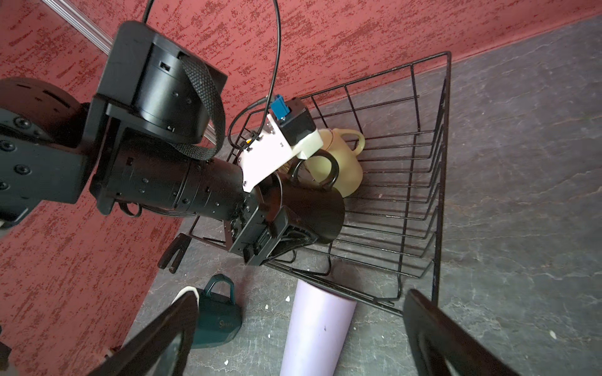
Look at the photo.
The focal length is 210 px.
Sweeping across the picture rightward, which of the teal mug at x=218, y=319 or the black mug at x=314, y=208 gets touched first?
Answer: the teal mug
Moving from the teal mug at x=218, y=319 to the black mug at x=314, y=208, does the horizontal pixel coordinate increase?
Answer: yes
